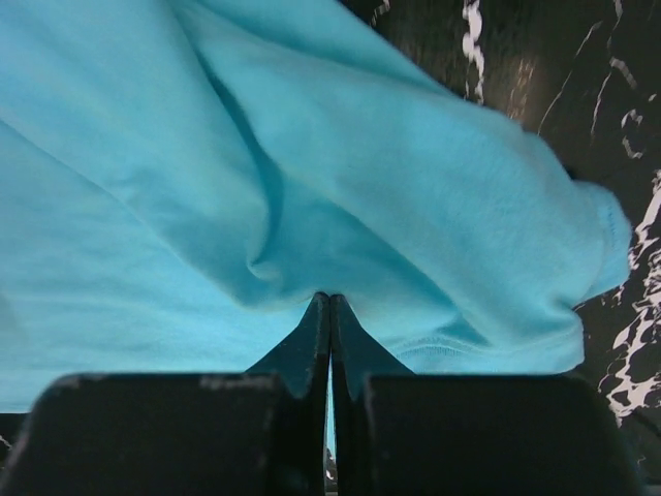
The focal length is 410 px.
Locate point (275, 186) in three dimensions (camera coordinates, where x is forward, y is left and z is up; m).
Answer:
(0.179, 0.026, 0.029)

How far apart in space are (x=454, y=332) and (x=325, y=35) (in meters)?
0.14

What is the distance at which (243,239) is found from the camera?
0.18 metres

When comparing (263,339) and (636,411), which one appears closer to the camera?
(263,339)

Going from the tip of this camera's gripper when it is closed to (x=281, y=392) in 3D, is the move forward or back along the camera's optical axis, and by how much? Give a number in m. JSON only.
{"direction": "back", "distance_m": 0.110}

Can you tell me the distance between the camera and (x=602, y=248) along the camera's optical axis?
0.17 m

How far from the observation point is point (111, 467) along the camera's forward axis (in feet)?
0.10

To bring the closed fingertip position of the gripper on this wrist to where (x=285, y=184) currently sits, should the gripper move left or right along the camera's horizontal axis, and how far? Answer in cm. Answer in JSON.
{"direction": "left", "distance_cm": 2.0}

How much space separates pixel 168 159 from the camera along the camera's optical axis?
0.17 metres

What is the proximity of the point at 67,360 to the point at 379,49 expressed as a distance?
0.24m

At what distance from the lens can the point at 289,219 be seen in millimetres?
185

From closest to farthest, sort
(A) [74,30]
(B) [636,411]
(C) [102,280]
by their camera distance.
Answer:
(A) [74,30] → (C) [102,280] → (B) [636,411]

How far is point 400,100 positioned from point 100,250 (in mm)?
160

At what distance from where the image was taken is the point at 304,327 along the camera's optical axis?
0.361 ft

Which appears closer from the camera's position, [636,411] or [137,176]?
[137,176]

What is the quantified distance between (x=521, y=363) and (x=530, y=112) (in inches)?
4.54

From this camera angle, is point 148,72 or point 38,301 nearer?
point 148,72

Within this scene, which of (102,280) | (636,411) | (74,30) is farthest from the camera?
(636,411)

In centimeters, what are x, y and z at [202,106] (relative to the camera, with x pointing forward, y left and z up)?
(15.5, 5.1, 5.6)

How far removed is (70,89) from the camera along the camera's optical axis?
6.26 inches

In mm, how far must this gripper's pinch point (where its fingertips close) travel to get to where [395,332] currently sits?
54

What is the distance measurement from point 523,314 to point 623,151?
0.288 feet

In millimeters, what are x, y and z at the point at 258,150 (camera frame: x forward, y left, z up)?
(170, 32, 43)

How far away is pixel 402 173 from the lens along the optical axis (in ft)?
0.54

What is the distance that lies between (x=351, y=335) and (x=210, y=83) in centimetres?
11.4

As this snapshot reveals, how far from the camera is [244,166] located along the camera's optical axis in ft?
0.56

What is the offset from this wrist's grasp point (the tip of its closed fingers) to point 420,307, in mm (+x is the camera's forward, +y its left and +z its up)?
(34, -41, -6)
